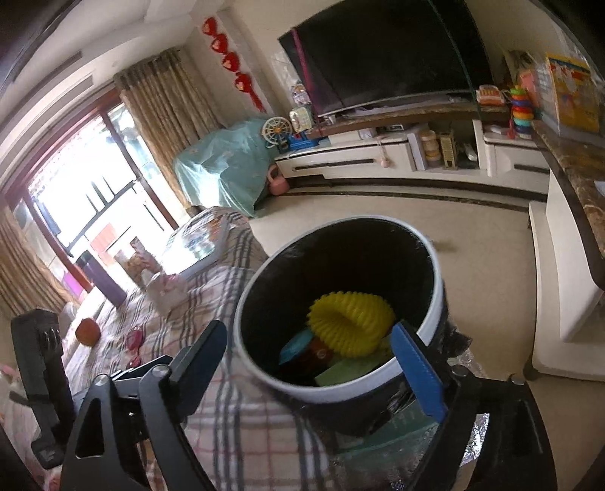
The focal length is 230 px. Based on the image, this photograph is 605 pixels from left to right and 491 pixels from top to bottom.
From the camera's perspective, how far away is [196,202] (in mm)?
2186

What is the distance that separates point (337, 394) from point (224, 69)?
2.769 metres

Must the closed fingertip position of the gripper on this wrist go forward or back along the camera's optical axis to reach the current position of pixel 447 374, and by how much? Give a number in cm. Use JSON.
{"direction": "back", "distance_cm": 6.3}

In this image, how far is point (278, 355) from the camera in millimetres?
250

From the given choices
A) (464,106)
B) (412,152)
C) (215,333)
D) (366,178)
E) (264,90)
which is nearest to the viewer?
(215,333)

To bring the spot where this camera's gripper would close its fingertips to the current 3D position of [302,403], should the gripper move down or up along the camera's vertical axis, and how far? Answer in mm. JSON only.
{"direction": "down", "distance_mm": 78}

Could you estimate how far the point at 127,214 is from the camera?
294.1 centimetres

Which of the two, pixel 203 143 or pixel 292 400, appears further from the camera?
pixel 203 143

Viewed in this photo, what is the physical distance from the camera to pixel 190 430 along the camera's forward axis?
16.4cm

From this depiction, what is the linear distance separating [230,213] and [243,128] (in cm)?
155.7

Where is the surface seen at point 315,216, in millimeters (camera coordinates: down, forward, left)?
(-267, 1451, -53)

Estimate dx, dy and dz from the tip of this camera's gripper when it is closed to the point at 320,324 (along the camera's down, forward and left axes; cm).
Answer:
(3.7, 12.8, -1.4)

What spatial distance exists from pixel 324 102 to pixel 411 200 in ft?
2.900

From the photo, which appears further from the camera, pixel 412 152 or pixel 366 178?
pixel 366 178

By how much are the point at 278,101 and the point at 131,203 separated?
9.714ft

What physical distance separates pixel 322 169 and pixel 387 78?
0.795 m

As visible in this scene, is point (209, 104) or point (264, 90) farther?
point (209, 104)

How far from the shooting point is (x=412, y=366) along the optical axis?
8.4 cm

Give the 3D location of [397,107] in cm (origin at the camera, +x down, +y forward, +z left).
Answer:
(-84.4, 102.0, -49.7)

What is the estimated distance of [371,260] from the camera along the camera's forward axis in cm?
27.1

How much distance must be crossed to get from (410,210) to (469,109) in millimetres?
616

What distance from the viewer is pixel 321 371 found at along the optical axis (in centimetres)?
24.9

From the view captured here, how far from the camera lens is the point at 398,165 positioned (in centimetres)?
115.4

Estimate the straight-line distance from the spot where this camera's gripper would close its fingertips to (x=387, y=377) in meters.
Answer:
0.066

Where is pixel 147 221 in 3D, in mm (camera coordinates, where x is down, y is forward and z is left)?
(-628, 3200, 2683)

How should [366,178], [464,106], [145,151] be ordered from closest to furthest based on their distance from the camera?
1. [464,106]
2. [366,178]
3. [145,151]

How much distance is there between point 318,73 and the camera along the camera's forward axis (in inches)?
45.36
